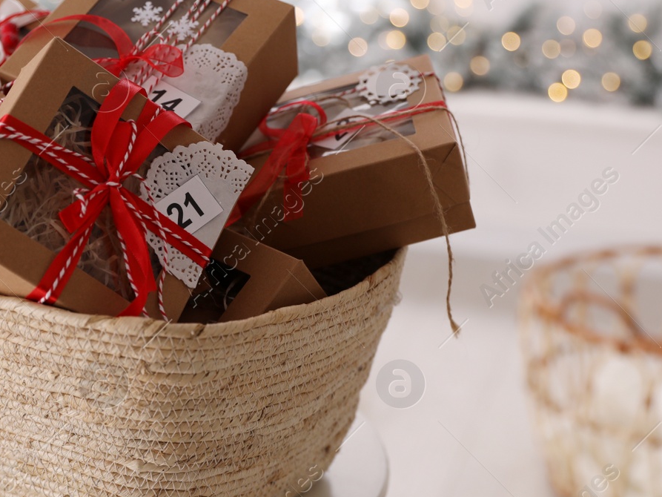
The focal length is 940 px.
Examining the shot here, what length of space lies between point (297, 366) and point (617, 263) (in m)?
2.06

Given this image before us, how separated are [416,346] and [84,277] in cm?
187

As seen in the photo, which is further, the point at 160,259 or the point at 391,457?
the point at 391,457

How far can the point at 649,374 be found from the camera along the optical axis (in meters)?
1.72

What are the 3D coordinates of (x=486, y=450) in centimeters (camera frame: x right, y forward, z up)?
(33, 206, -43)

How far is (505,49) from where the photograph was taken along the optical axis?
291 centimetres

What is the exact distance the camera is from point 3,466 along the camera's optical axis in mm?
724

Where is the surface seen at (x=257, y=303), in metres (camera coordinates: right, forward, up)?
(-0.06, 0.73, -0.04)

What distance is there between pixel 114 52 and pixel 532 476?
1452 mm

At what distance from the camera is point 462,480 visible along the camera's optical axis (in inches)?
76.7

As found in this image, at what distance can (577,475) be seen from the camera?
1.81 m

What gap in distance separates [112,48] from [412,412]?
151cm

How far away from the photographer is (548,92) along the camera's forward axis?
2.87 m

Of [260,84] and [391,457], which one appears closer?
[260,84]

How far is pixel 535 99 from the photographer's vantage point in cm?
287

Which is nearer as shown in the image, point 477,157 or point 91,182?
point 91,182

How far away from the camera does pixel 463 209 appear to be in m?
0.84

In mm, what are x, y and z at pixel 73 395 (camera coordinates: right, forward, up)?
(-181, 653, -103)

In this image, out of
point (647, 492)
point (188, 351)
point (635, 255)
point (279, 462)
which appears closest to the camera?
point (188, 351)

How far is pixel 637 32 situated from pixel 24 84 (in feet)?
8.17

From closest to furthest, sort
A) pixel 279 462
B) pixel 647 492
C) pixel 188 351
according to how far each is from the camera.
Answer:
pixel 188 351
pixel 279 462
pixel 647 492

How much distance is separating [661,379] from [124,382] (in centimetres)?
132

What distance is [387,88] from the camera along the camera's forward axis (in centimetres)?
90
